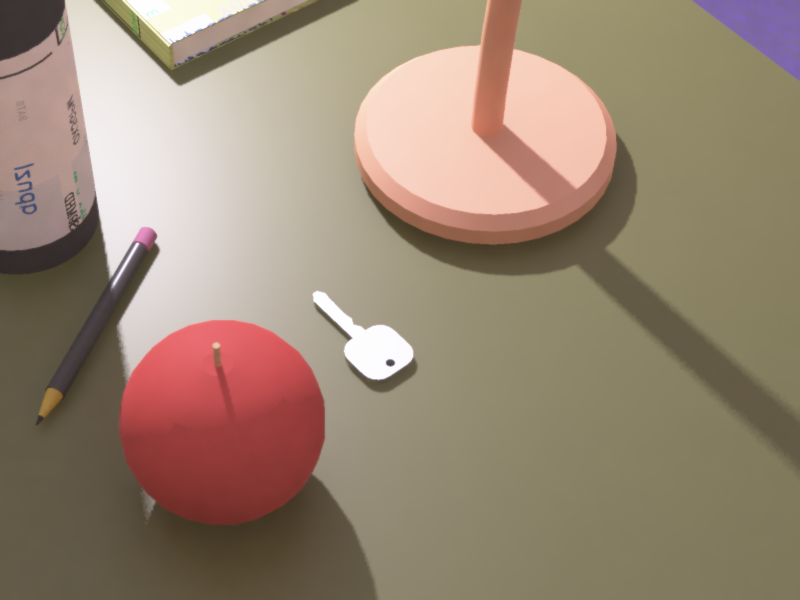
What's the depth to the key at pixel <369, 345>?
roughly 66.6 centimeters
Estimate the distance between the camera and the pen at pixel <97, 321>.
roughly 66.5 centimeters
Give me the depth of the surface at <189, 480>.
roughly 57.2 centimeters
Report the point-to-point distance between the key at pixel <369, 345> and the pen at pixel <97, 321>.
roughly 10.8 centimeters
